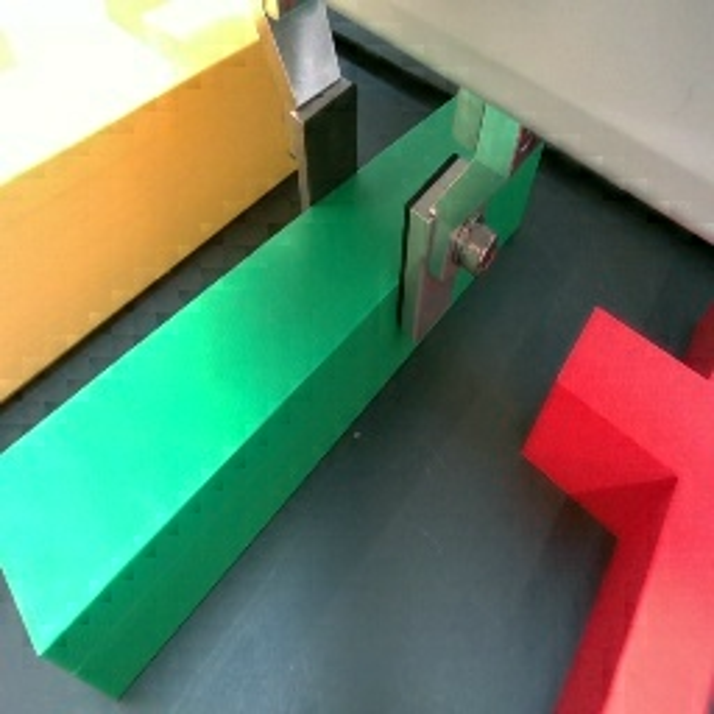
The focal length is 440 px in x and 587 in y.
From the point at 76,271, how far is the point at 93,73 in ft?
0.169

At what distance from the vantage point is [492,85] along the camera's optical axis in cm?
6.8

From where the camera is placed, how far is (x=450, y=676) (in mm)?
111

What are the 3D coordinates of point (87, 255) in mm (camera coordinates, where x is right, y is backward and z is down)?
(-88, -145, -26)

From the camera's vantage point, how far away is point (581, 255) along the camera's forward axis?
19.3cm

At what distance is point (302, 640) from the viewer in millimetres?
114

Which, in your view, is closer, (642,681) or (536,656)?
(642,681)

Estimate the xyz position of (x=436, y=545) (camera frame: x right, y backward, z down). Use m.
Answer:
(0.026, -0.127, 0.042)

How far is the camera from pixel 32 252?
0.131 metres

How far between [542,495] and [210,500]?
100 millimetres

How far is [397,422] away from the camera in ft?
0.484

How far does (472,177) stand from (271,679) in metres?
0.118

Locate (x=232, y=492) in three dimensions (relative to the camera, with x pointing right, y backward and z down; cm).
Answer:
(-3.1, -11.5, 2.7)

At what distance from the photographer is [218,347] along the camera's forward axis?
0.405ft

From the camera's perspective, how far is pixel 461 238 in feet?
0.402

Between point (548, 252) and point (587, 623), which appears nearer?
point (587, 623)

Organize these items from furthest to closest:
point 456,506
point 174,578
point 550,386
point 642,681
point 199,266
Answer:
point 199,266, point 550,386, point 456,506, point 174,578, point 642,681

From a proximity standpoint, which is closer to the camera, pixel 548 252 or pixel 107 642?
pixel 107 642

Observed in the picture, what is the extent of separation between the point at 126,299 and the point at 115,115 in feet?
0.169

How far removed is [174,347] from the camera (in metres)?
0.122

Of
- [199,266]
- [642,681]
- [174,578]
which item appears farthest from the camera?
[199,266]

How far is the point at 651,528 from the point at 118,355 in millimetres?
169

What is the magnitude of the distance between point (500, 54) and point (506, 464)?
0.102 m
